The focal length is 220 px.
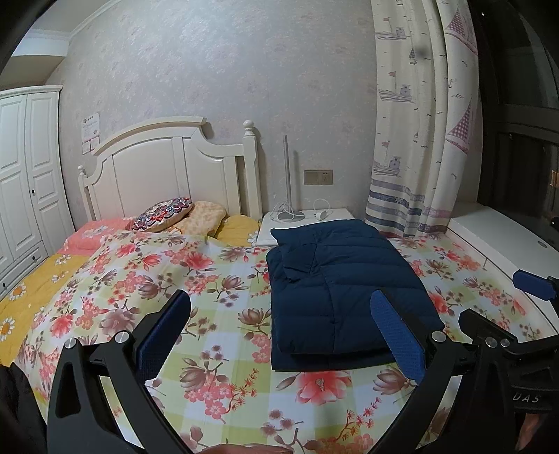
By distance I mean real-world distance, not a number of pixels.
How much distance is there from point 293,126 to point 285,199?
44.7 centimetres

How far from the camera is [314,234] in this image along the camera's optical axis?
42.3cm

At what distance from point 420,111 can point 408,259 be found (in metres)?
0.602

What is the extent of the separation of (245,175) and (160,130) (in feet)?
2.088

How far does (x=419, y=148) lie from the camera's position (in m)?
0.682

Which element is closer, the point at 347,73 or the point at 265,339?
the point at 265,339

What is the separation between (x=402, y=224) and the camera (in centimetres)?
91.6

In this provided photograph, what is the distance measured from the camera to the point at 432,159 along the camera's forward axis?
1.785 ft

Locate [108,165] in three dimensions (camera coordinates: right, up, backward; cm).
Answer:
(-130.7, 49.0, -117.7)

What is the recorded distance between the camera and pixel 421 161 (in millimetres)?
687

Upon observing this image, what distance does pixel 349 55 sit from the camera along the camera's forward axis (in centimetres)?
91.3

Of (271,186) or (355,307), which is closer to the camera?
(355,307)

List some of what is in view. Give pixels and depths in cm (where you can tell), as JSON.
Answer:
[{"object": "white nightstand", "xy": [308, 220]}, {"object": "wardrobe", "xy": [24, 175]}, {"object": "curtain", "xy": [419, 122], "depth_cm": 65.3}, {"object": "floral bed cover", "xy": [210, 297], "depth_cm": 42.8}, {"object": "white headboard", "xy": [168, 168], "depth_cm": 119.3}]

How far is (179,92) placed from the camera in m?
1.033

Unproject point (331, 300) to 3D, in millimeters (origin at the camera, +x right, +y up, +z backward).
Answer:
(63, -88, -258)

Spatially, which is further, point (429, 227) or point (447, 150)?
point (429, 227)

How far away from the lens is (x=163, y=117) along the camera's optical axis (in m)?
1.097

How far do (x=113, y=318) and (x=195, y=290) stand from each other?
20.3 centimetres
